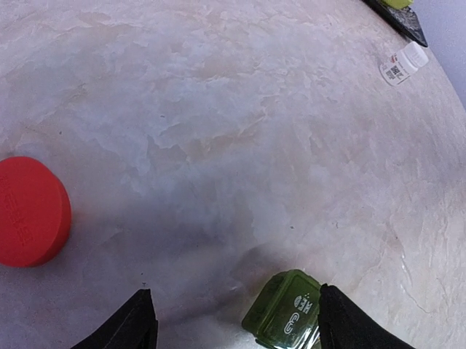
(1) If an ultrasonic sensor beside the lens pinged both, which echo would return first: the red round cap at <34, 201> or the small white plastic bottle at <410, 58>?
Solution: the red round cap
(2) Applying a synthetic depth-of-field filter focused right near the lens, which would lose less detail, the small white plastic bottle at <410, 58> or the red round cap at <34, 201>?
Solution: the red round cap
(3) Pushing the small white plastic bottle at <410, 58> away from the red round cap at <34, 201>: right or left, camera view?
Solution: right
(4) Which side of the small white plastic bottle at <410, 58>, left or right as the camera sees it, would you poke so that it slides closer to the red round cap at <34, 201>?
Solution: right
